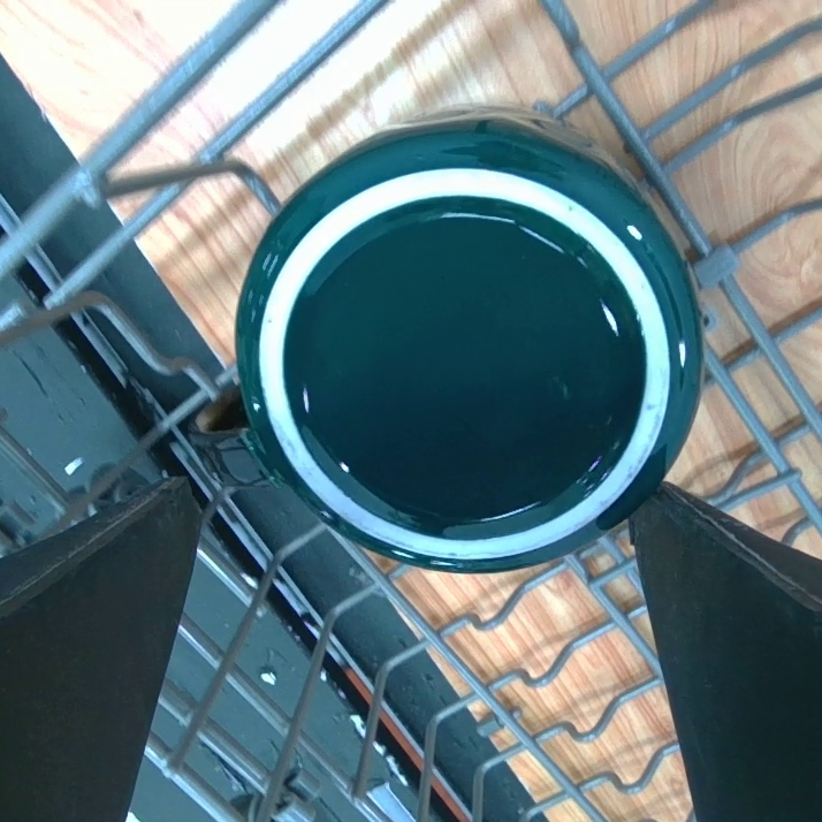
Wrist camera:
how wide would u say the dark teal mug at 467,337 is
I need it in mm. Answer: about 80 millimetres
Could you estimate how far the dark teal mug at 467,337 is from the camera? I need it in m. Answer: about 0.124 metres
